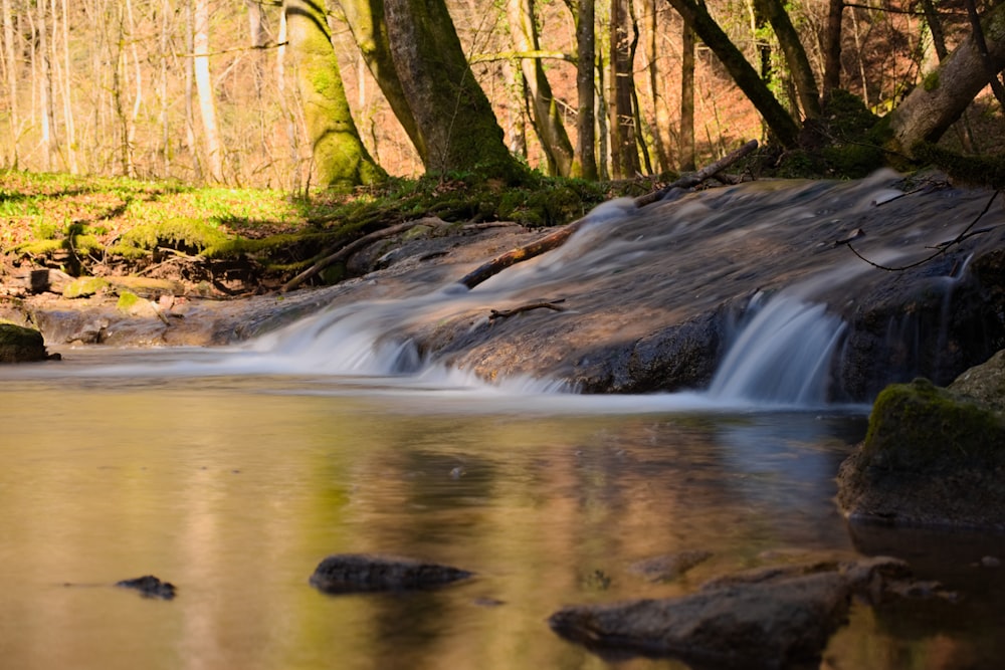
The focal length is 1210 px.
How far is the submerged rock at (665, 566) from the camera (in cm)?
302.5
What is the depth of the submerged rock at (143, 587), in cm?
283.6
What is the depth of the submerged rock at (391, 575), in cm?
291.4
